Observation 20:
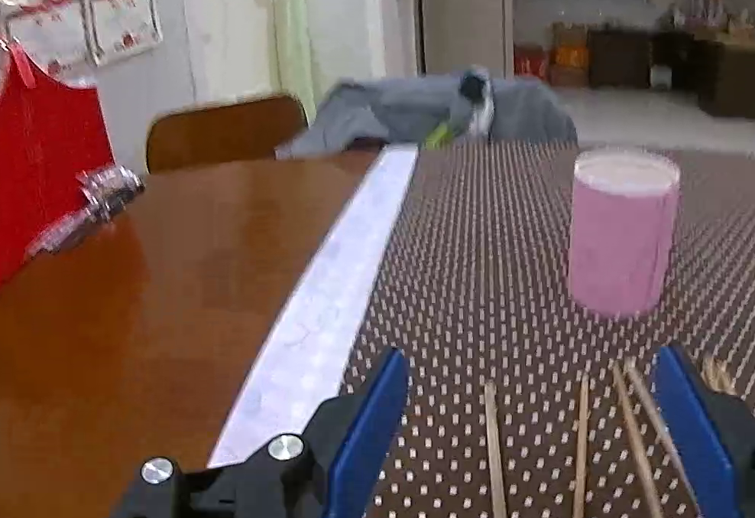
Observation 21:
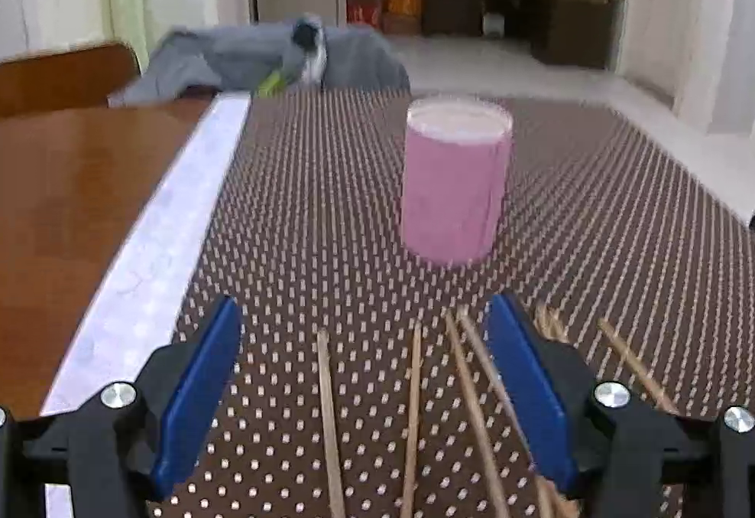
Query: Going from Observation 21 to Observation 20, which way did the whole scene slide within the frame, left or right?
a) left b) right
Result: b
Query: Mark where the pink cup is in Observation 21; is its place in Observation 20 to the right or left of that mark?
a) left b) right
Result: b
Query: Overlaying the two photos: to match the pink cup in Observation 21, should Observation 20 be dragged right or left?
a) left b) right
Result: a
